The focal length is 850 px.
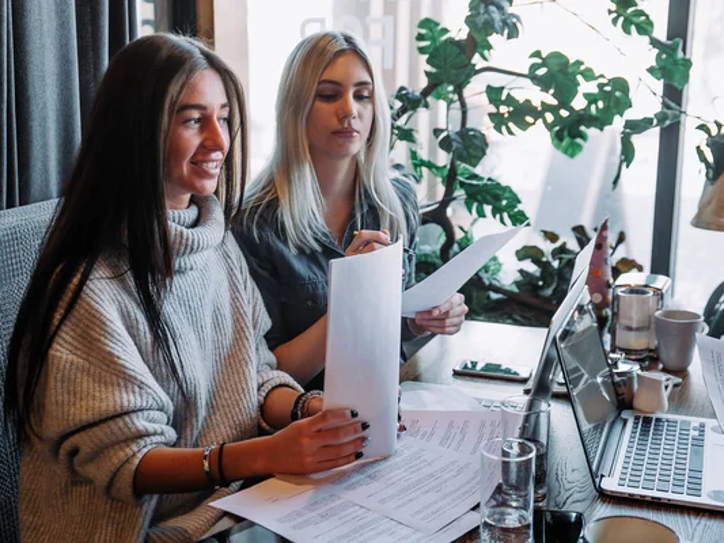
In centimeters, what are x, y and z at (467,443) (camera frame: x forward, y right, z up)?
(121, 15, -25)

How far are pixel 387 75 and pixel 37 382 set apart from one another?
2289 mm

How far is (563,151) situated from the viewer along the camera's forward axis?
2913 mm

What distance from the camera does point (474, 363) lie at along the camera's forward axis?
64.7 inches

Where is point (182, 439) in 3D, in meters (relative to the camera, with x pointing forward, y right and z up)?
(1.25, -0.27, -0.25)

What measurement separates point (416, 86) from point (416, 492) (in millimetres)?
2278

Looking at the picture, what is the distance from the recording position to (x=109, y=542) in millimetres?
1144

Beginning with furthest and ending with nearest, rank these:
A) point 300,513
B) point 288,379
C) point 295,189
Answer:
point 295,189 → point 288,379 → point 300,513

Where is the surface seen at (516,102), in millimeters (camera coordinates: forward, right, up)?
(2903, 530, 579)

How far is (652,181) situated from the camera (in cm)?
291

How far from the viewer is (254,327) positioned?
1.47m

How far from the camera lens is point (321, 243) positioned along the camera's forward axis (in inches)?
75.3

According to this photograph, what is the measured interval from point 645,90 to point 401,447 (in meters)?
2.04

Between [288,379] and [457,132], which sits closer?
[288,379]

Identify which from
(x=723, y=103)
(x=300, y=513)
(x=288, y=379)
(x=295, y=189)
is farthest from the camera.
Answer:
(x=723, y=103)

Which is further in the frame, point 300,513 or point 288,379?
point 288,379

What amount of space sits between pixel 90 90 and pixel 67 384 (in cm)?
141

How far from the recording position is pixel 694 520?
3.35ft

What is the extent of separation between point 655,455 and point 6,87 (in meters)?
1.54

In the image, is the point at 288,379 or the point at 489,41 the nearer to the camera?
the point at 288,379

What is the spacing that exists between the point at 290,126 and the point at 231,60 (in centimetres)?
139

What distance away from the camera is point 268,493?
1072 mm

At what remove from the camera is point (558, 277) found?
302 cm
